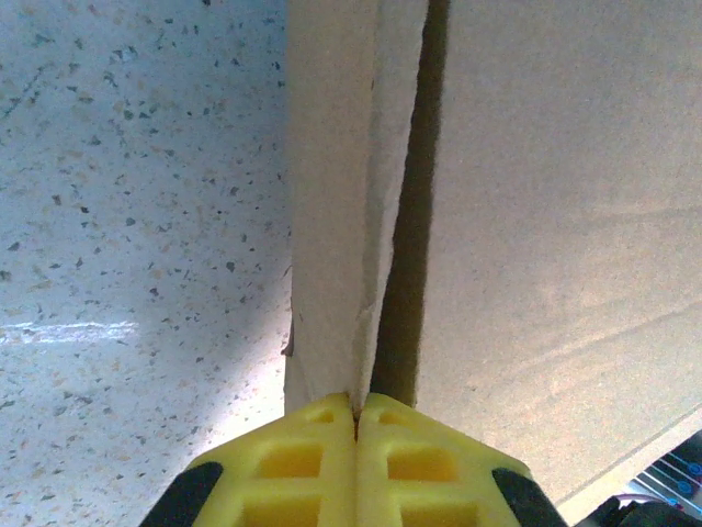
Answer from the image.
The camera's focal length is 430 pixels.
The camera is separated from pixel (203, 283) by 0.156 m.
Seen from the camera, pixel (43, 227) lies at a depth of 0.120 m.
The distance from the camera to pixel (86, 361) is 0.142 m.
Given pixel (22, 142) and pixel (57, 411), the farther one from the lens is pixel (57, 411).
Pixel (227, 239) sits 0.155 m from the camera.
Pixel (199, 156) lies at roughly 0.138 m from the camera.
